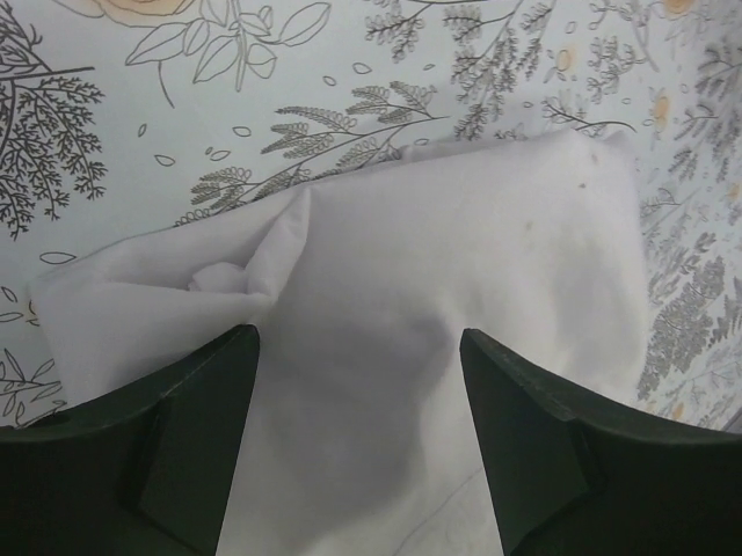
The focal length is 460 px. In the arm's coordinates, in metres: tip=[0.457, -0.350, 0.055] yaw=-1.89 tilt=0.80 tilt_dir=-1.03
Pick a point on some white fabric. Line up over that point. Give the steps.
White fabric: pixel (362, 272)
Where the gripper would land: (340, 325)
Error right in the picture ≈ 0.010 m
Error up in the picture ≈ 0.017 m
Picture right, in the arm's axes = (cos(yaw), sin(yaw)) = (cos(-1.89), sin(-1.89)) = (-0.314, -0.949)
Picture up, in the arm's axes = (-sin(yaw), cos(yaw)) = (0.949, -0.314)
Move = error right × picture right + error up × picture up = 0.010 × (-0.314, -0.949) + 0.017 × (0.949, -0.314) = (0.013, -0.015) m
New position = tip + move = (0.457, -0.350) + (0.013, -0.015) = (0.470, -0.365) m
Distance to move = √(0.013² + (-0.015)²) = 0.01985 m
Already lined up (within 0.02 m)? 0.01985 < 0.02, so yes
